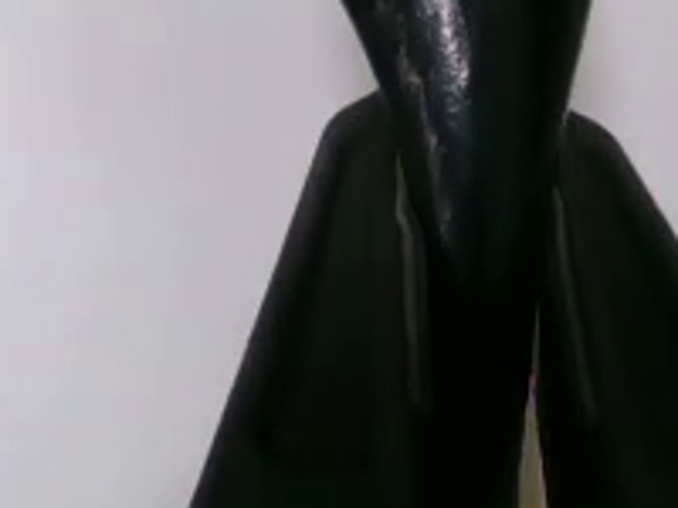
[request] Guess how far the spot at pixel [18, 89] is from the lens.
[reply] Measured from the camera, the spot at pixel [18, 89] is 8.3 inches away.
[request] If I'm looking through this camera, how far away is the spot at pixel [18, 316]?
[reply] Seen from the camera, the spot at pixel [18, 316] lies at a depth of 8.1 inches.
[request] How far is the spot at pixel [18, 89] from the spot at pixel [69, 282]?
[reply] The 3D distance between the spot at pixel [18, 89] and the spot at pixel [69, 282] comes to 1.5 inches.
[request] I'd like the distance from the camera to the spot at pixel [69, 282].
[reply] The range from the camera to the spot at pixel [69, 282] is 8.1 inches.
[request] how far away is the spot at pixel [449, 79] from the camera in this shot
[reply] The depth of the spot at pixel [449, 79] is 4.0 inches.
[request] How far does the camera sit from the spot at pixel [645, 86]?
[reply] Measured from the camera, the spot at pixel [645, 86] is 8.5 inches away.
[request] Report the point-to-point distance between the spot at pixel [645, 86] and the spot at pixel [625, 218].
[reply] The direct distance between the spot at pixel [645, 86] and the spot at pixel [625, 218] works out to 4.9 inches.
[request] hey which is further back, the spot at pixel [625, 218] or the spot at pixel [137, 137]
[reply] Depth comparison of the spot at pixel [625, 218] and the spot at pixel [137, 137]: the farther is the spot at pixel [137, 137].
